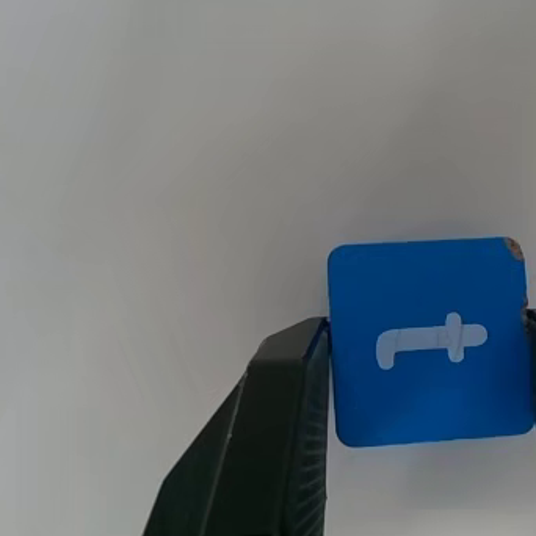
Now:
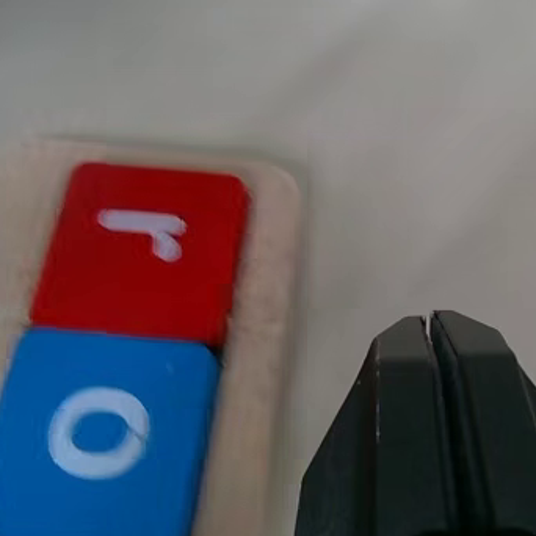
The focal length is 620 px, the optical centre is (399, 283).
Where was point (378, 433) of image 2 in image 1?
on the gripper
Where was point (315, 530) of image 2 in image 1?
on the gripper
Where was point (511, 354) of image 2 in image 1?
on the gripper
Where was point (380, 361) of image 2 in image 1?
on the gripper
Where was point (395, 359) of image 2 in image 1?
on the gripper
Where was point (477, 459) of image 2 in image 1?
on the gripper
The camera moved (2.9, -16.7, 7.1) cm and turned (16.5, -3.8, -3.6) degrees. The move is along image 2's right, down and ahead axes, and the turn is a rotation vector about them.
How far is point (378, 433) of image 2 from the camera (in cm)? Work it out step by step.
Match in image 1: it moves with the camera, so can't triangulate
Estimated depth ~ 6.5 cm
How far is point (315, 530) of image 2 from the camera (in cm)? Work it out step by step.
Match in image 1: it moves with the camera, so can't triangulate
Estimated depth ~ 6.1 cm
